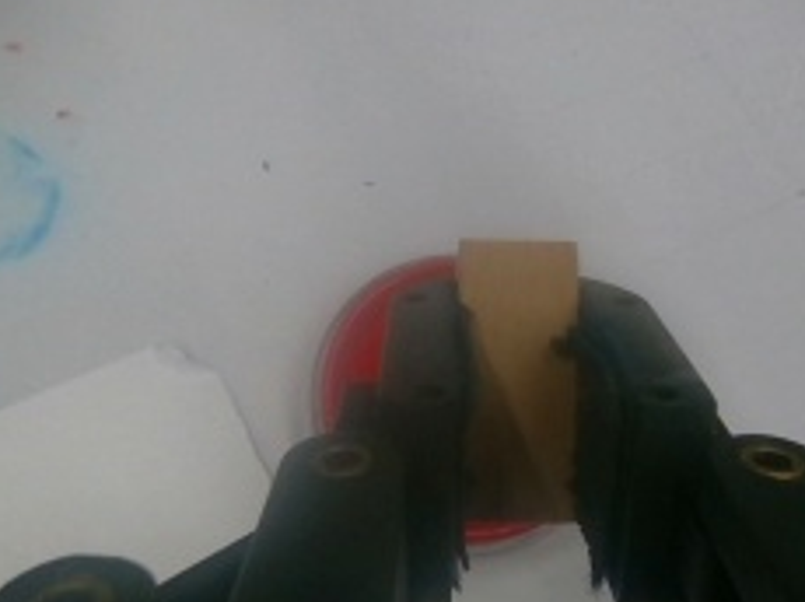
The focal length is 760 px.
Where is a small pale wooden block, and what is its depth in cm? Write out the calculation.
Location: (516, 274)
Edges: (518, 243), (518, 519)
Apparent size = 519 - 243 = 276 px
Actual size ≈ 3.4 cm
Depth = focal length * actual size / apparent size = 760 * 3.4 / 276 = 9.4 cm
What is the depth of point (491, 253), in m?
0.10
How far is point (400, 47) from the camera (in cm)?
25.1
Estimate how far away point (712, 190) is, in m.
0.25
